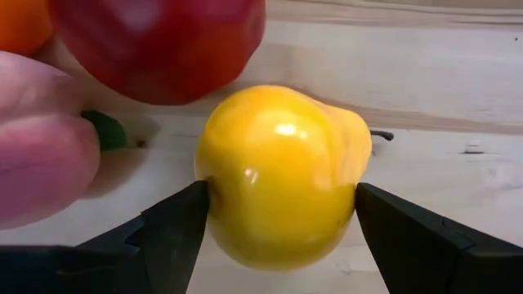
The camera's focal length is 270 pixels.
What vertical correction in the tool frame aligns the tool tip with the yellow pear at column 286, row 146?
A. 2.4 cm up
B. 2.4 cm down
A
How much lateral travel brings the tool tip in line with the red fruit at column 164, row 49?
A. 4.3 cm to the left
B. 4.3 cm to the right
A
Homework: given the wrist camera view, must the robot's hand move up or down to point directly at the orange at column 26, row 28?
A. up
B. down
A
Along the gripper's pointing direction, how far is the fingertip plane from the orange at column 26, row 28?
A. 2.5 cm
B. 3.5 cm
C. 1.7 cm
B
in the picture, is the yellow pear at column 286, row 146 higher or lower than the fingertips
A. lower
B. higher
B
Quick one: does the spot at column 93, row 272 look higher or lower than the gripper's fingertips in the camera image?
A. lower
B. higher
A
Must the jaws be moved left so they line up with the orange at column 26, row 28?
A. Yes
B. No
A
